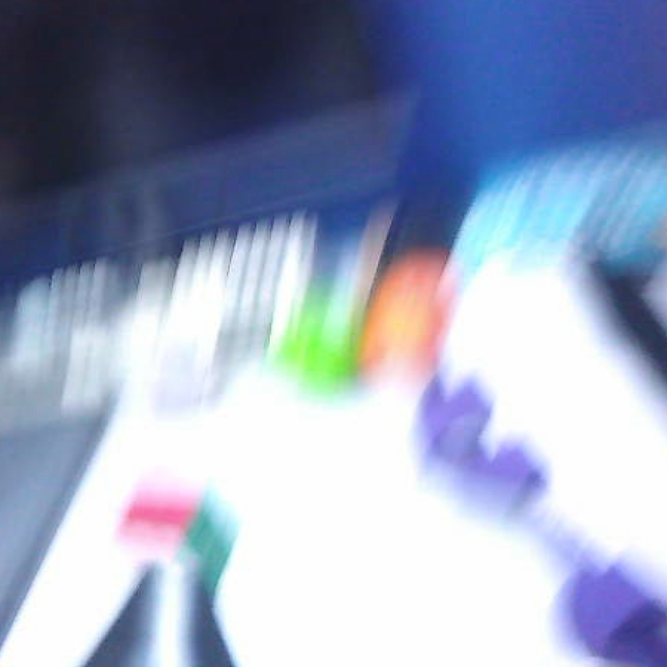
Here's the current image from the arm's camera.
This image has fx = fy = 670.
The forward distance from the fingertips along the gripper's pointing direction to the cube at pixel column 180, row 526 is 22 cm.
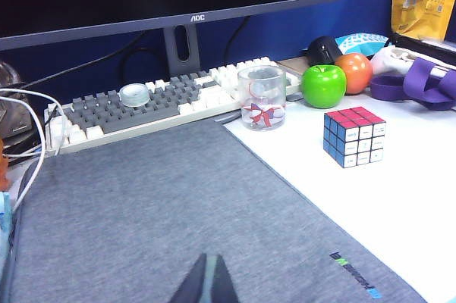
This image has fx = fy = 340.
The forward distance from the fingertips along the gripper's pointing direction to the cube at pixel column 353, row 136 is 31 cm.
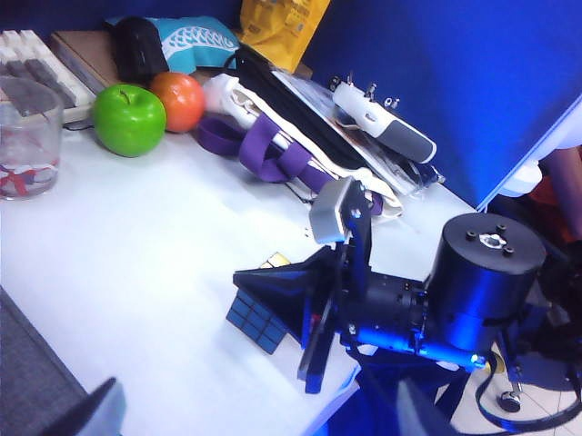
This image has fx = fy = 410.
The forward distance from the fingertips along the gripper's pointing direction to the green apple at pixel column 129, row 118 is 39 cm.
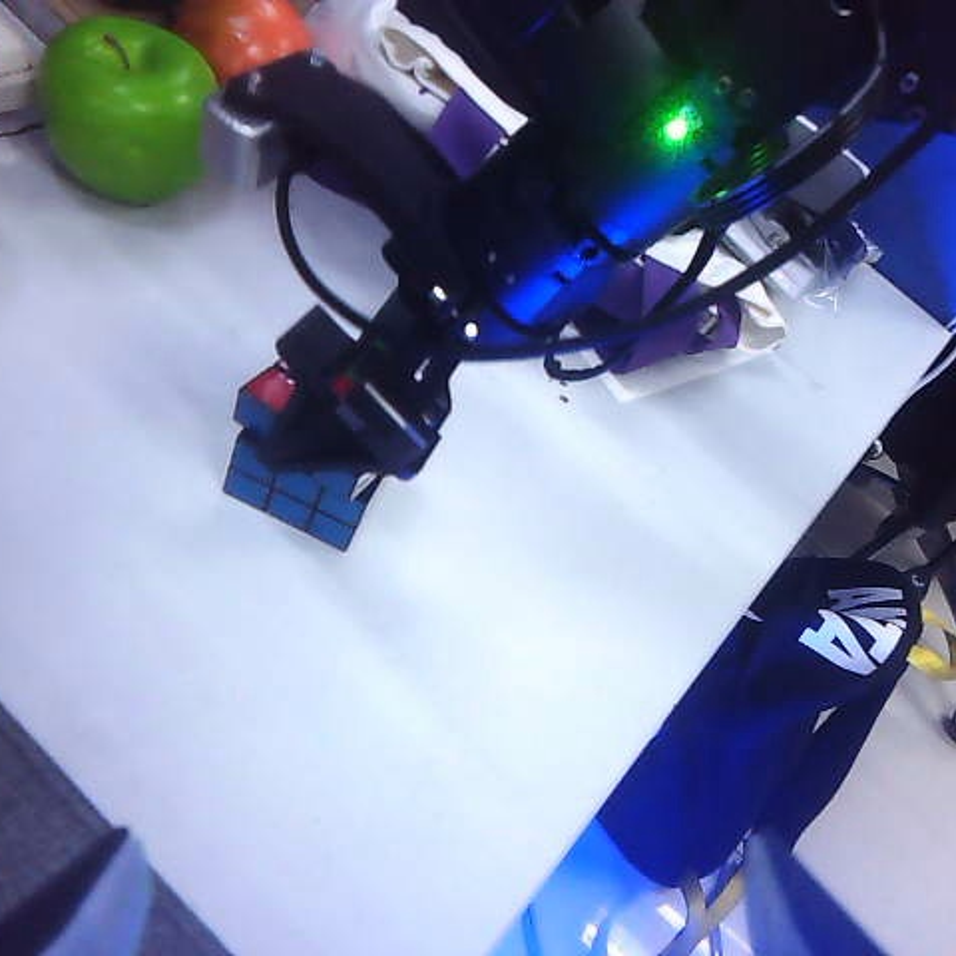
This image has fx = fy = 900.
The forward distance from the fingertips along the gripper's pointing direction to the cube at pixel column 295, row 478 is 25 cm.
